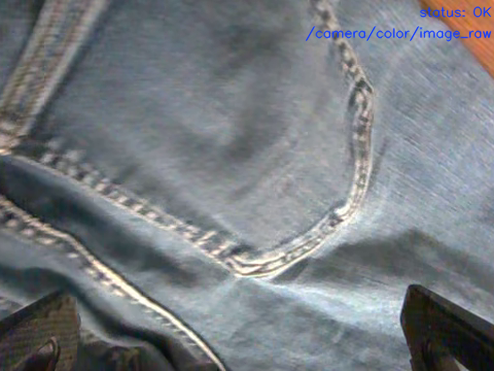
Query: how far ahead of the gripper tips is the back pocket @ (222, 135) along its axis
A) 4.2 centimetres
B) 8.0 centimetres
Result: B
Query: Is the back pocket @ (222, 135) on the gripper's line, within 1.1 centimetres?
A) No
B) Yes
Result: A
